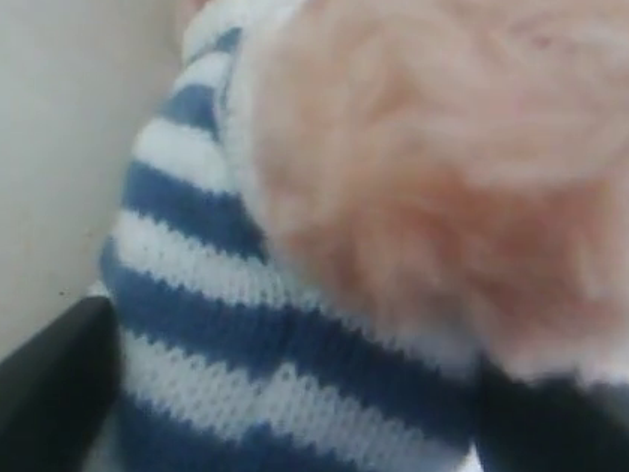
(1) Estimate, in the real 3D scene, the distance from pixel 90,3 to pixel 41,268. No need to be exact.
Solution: Around 7 centimetres
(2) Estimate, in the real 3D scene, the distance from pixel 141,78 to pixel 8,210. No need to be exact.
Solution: Around 5 centimetres
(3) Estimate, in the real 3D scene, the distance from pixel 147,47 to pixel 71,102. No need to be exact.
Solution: Around 3 centimetres
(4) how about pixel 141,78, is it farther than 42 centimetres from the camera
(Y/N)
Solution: N
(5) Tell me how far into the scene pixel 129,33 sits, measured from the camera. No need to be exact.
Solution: Around 20 centimetres
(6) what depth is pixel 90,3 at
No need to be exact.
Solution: Around 19 centimetres
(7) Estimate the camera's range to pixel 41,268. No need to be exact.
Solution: Around 19 centimetres
